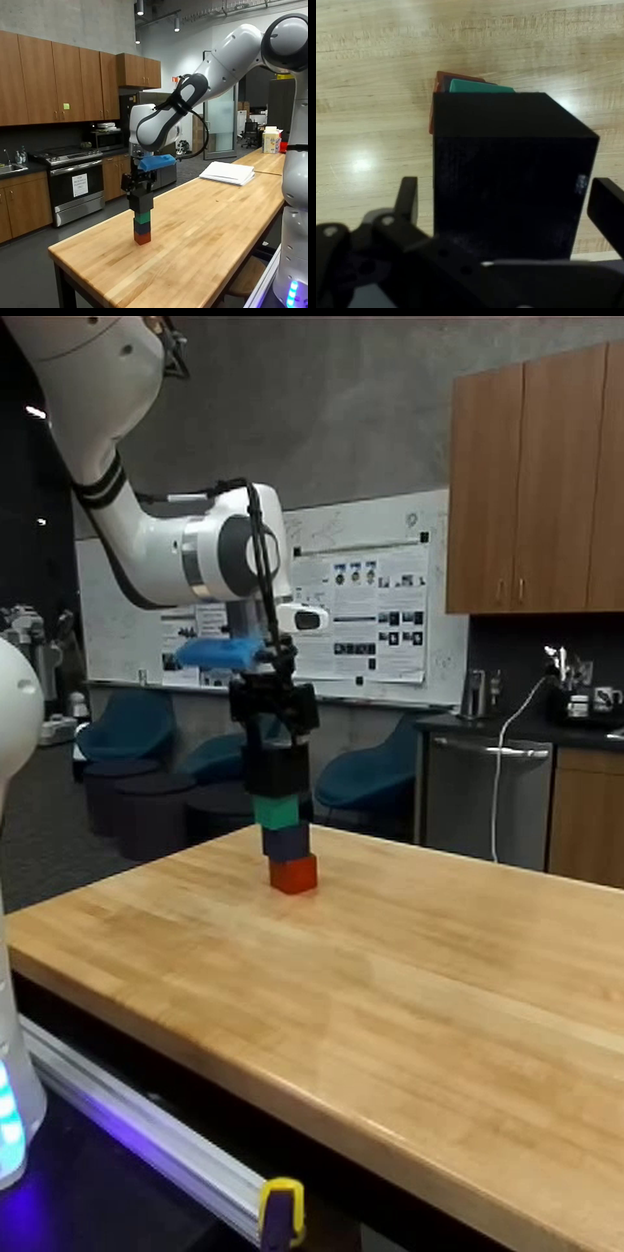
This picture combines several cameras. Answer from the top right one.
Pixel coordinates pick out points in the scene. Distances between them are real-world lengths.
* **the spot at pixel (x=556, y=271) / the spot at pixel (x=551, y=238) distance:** 59 millimetres.
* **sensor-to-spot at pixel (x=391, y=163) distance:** 360 millimetres.
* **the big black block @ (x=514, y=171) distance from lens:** 134 millimetres.
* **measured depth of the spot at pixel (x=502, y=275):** 86 millimetres.
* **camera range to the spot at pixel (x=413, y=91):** 324 millimetres.
